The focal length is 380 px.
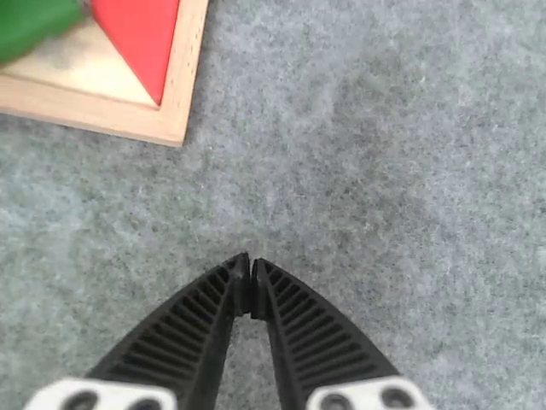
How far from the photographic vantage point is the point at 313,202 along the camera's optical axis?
149 millimetres

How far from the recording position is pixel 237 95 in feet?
0.474

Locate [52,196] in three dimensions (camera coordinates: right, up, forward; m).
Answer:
(-0.074, 0.003, 0.124)

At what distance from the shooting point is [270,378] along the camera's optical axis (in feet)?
0.449

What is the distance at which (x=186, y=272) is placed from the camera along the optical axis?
0.133 metres

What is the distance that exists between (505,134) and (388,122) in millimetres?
60

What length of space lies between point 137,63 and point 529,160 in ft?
0.565

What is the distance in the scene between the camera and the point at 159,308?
98mm

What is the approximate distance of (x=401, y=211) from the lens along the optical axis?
6.27 inches

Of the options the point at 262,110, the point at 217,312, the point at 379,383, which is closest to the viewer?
the point at 379,383

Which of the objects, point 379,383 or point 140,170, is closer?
point 379,383

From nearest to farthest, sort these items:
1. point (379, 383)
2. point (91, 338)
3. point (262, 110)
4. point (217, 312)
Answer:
point (379, 383) < point (217, 312) < point (91, 338) < point (262, 110)

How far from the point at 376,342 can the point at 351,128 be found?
86 millimetres

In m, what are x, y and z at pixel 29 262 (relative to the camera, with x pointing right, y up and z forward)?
(-0.079, -0.018, 0.121)

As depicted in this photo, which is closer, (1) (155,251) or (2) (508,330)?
(1) (155,251)

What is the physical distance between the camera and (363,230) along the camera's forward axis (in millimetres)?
154

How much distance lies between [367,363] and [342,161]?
0.087 m

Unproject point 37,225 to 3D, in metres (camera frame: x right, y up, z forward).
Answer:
(-0.077, -0.007, 0.122)

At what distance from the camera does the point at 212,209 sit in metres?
0.138

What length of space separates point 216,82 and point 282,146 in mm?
34

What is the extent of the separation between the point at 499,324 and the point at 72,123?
0.604 feet

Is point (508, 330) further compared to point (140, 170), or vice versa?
point (508, 330)

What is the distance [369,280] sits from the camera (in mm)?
153
